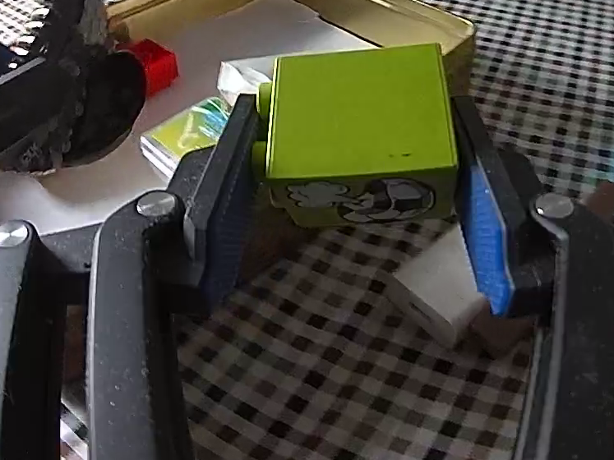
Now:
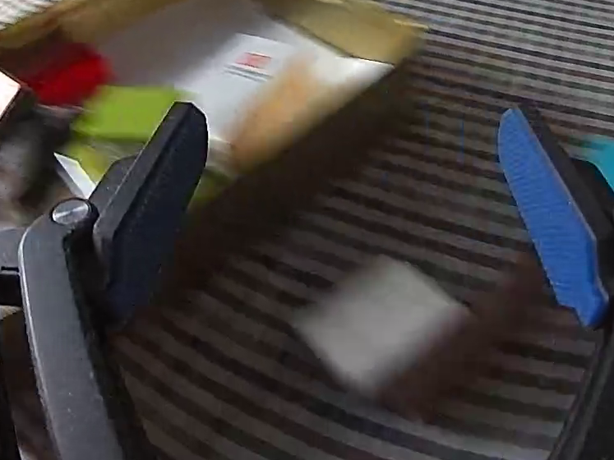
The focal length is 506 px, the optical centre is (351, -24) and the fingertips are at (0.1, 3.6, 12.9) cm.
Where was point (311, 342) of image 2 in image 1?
[407, 291]
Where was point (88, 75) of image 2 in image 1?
[155, 71]
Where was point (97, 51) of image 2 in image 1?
[165, 48]
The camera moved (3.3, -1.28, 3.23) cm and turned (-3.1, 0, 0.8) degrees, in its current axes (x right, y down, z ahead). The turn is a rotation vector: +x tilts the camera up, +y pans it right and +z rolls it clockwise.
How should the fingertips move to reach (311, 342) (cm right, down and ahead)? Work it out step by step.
Same point in image 1: (407, 291)
Lens distortion: too large to triangulate
Depth by eye ≈ 13.8 cm
Right of the camera ≈ -1.4 cm
Down from the camera ≈ 12.4 cm
Offset = (right, down, depth) − fingertips = (-1.4, 12.4, 13.8) − (0.1, 3.6, 12.9) = (-1.5, 8.8, 0.9) cm
Between the fingers? no
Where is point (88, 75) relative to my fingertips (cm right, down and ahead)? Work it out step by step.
Same point in image 1: (155, 71)
Lens distortion: too large to triangulate
Depth by eye ≈ 25.3 cm
Right of the camera ≈ -14.8 cm
Down from the camera ≈ 5.6 cm
Offset = (right, down, depth) − fingertips = (-14.8, 5.6, 25.3) − (0.1, 3.6, 12.9) = (-14.9, 2.0, 12.4) cm
Between the fingers? no
